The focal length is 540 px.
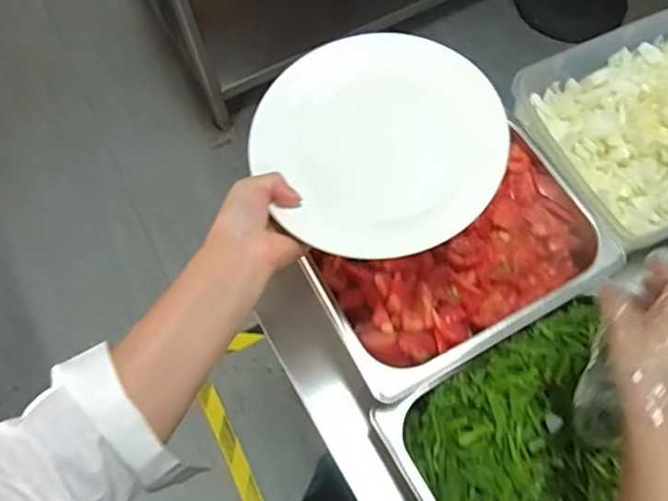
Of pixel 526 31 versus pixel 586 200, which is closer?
pixel 586 200

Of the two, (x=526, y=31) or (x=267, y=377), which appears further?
(x=526, y=31)

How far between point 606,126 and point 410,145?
0.40 m

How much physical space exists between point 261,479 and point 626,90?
1.16 m

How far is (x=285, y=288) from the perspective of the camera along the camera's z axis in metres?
0.70

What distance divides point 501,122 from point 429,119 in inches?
2.53

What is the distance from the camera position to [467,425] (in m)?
0.53

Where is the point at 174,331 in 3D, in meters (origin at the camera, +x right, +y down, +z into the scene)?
(-0.111, 0.057, 0.389)

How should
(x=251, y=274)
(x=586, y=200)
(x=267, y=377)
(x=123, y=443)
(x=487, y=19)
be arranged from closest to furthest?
(x=123, y=443), (x=251, y=274), (x=586, y=200), (x=267, y=377), (x=487, y=19)

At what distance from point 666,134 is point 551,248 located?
265 millimetres

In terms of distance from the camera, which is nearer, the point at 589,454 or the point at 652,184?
the point at 589,454

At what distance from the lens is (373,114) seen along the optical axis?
1.629 ft

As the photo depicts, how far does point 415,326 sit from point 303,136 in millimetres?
221

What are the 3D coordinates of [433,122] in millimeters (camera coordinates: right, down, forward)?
(90, -116, 485)

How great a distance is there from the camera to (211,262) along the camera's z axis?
40.9 cm

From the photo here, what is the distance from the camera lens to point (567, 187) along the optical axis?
617 millimetres

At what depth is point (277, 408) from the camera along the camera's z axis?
1.39 m

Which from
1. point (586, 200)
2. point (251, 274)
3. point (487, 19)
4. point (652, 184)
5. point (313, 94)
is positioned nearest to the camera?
point (251, 274)

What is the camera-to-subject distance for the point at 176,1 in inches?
58.58

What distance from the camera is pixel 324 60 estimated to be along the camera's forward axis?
1.656 feet

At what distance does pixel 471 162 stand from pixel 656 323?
7.68 inches

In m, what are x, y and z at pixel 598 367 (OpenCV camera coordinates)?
(0.210, 0.093, 0.417)

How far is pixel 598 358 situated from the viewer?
16.51 inches
